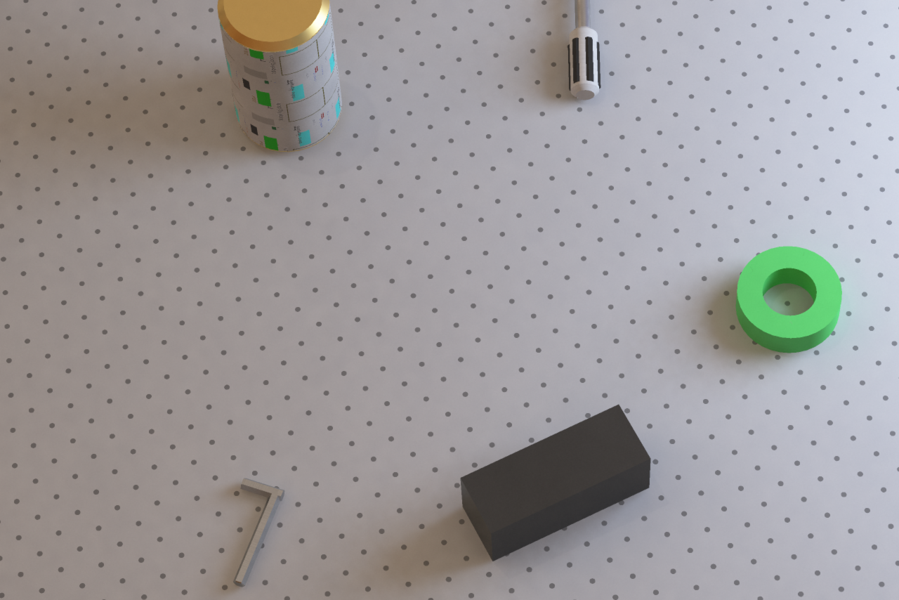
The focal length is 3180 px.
<question>Depth reading at the hex key seen at (x=260, y=526)?</question>
<answer>Approx. 1.83 m</answer>
<question>What is the distance between the camera and the screwdriver seen at (x=583, y=55)?</question>
<answer>Approx. 1.96 m</answer>
<question>Work out how far the block seen at (x=555, y=482) is from the camera's viewpoint.</question>
<answer>Approx. 1.80 m</answer>
<question>Check whether the distance from the camera to the spot at pixel (x=36, y=31) exceeds 2.9 m.</question>
<answer>No</answer>
<question>Tell me how far into the scene the spot at pixel (x=593, y=65) sits, measured from the camera.</question>
<answer>Approx. 1.96 m</answer>
<question>Depth estimate for the spot at pixel (x=55, y=501), please.</question>
<answer>Approx. 1.85 m</answer>
<question>What's the range from the camera to the spot at pixel (x=2, y=278)?</question>
<answer>Approx. 1.92 m</answer>
<question>Tell me the distance from the camera to the spot at pixel (x=530, y=487).</question>
<answer>Approx. 1.80 m</answer>
